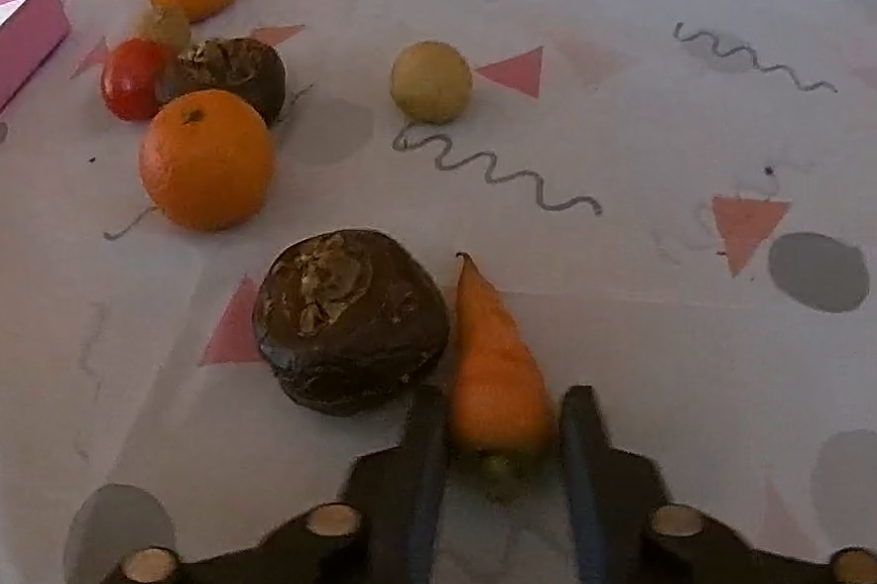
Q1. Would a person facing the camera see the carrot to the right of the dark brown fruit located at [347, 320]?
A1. No

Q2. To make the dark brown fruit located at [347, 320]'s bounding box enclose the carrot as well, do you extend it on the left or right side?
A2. Right

